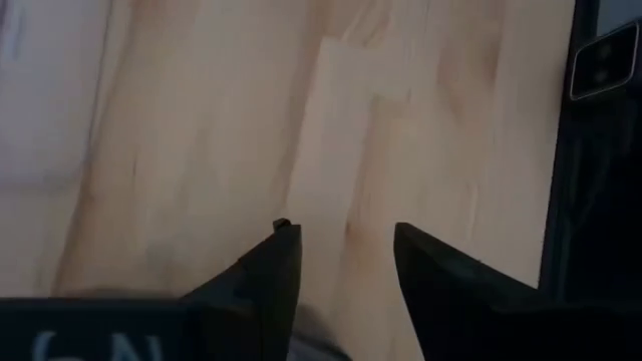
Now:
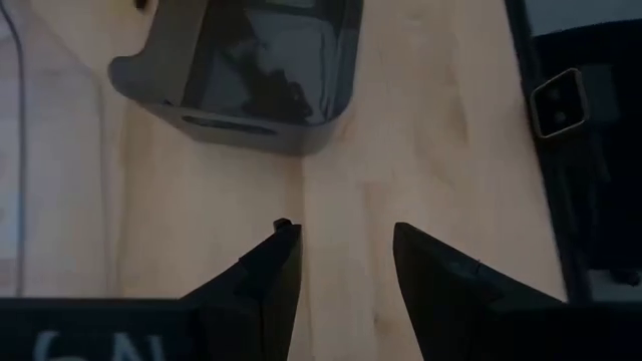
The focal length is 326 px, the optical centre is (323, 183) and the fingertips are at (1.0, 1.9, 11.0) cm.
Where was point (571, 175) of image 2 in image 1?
[588, 145]
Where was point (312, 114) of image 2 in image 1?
out of view
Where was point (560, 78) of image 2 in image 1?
[620, 32]
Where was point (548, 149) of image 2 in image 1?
[572, 116]
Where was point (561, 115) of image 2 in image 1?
[602, 75]
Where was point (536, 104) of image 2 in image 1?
[576, 63]
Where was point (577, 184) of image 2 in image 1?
[591, 154]
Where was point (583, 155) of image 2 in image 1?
[609, 123]
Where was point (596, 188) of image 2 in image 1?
[610, 160]
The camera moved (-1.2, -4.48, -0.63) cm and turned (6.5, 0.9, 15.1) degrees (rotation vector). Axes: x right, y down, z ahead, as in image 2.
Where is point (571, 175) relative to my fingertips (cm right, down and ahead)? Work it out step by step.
Same point in image 1: (588, 145)
Lens distortion: small
With the camera's turn undone = (588, 145) rotated by (-6.5, -0.9, -15.1) degrees = (561, 117)
Parallax in y = 117 - 175 = -58 px
Pixels from centre = 117 - 183 = -66 px
Depth = (focal length * move down - pixels from centre * move ahead) / parallax = (326 * (-4.48) - (-66) * (-0.63)) / (-58) = (-1460.48 - 41.58) / (-58) = -1502.06 / (-58) = 25.9 cm
Right of the camera ~ 20.0 cm
Down from the camera ~ -0.6 cm
Offset = (right, down, depth) - fingertips = (20.0, -0.6, 25.9) - (1.0, 1.9, 11.0) = (19.0, -2.5, 14.9) cm
Would closing now pinch that exact spot? no
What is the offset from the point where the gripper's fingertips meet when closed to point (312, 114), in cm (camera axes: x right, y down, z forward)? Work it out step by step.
Same point in image 1: out of view, so can't triangulate
Depth by eye ~ 20.3 cm
Right of the camera = (x - centre x) * depth / focal length = (312 - 323) * 20.3 / 326 = -0.7 cm
Down from the camera = (y - centre y) * depth / focal length = (114 - 183) * 20.3 / 326 = -4.3 cm
Offset = (right, down, depth) - fingertips = (-0.7, -4.3, 20.3) - (1.0, 1.9, 11.0) = (-1.7, -6.2, 9.3) cm
Would closing now pinch that exact spot? no
